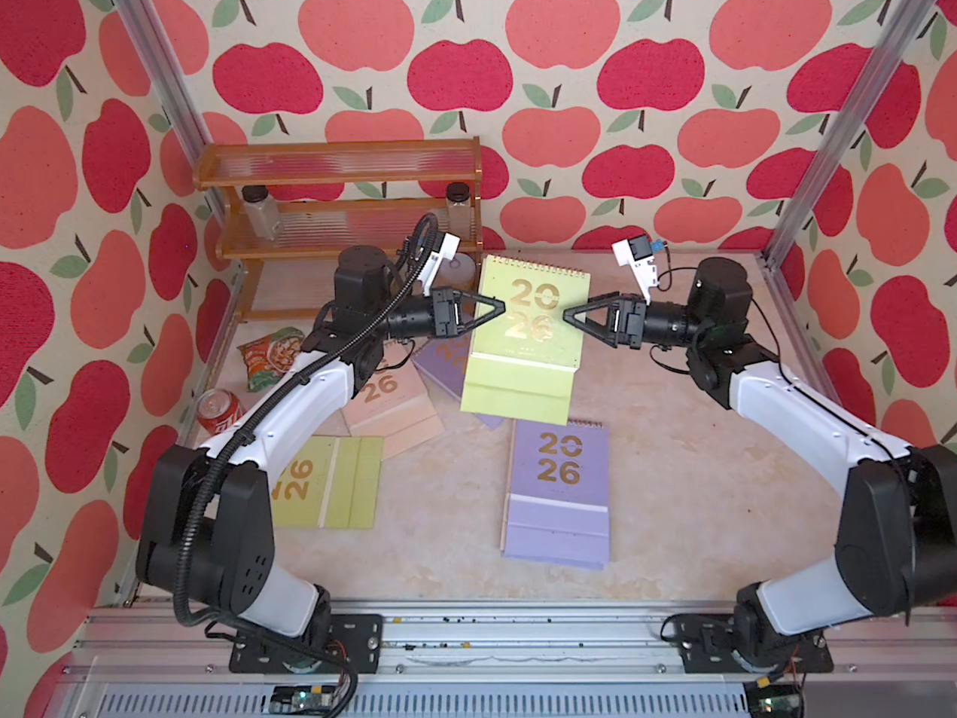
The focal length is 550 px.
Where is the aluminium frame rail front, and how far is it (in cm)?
(587, 673), 74.4 cm
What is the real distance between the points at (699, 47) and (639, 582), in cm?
86.8
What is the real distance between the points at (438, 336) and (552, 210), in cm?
59.8
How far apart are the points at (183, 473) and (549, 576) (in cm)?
56.5
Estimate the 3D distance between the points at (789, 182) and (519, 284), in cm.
72.5
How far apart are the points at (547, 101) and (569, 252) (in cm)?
36.6
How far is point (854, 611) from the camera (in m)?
0.510
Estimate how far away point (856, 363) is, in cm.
99.4
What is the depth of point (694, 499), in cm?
89.0
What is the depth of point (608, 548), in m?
0.805
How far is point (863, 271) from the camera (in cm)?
98.4
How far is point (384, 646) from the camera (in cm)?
77.0
